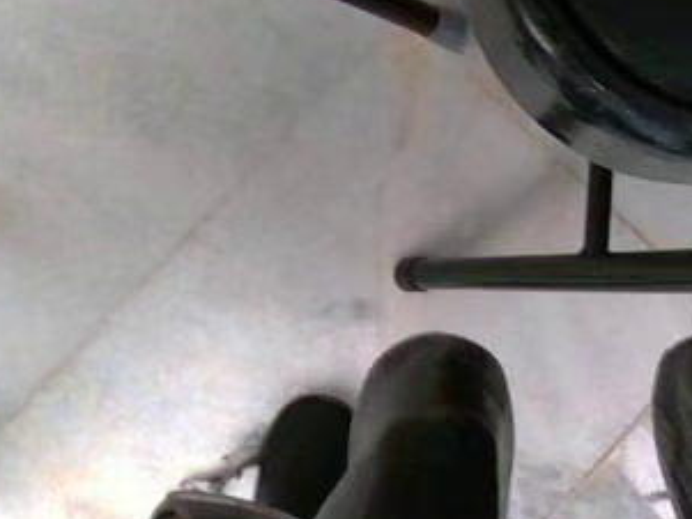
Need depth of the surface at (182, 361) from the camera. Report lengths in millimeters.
642 millimeters
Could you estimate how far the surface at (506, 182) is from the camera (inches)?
24.4 inches
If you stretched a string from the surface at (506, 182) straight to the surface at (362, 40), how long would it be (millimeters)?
136 millimeters
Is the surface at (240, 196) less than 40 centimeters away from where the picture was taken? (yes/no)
No
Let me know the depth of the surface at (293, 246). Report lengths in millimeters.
637 millimeters
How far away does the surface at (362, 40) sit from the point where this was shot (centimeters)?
63.5 centimeters
